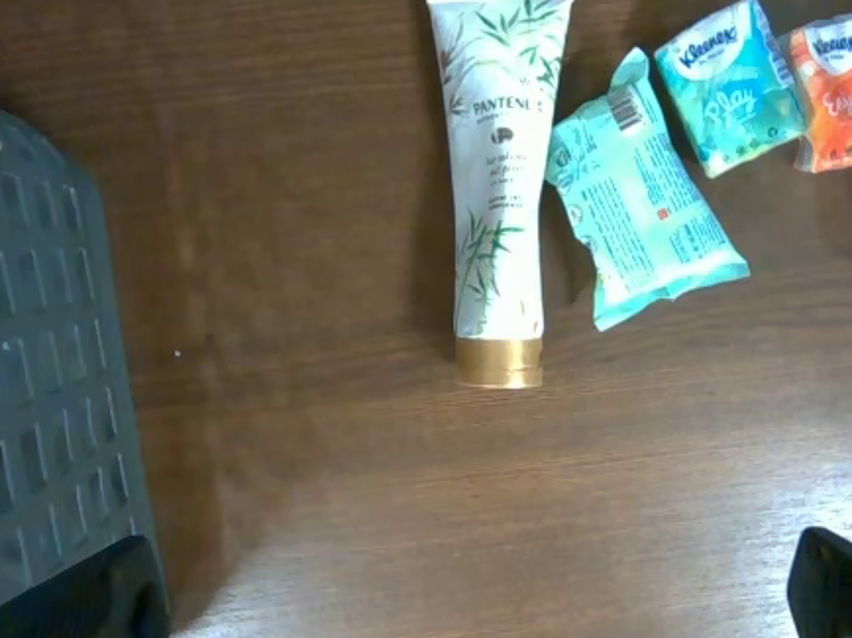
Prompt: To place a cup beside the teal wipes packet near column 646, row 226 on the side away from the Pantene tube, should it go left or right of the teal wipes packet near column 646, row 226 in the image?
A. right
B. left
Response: A

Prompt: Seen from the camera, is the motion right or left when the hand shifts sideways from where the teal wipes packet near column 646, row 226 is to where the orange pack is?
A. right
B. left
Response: A

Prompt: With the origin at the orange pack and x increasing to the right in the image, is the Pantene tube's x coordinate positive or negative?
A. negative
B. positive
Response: A

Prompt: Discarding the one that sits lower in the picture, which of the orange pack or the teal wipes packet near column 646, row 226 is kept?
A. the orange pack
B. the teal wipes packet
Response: A

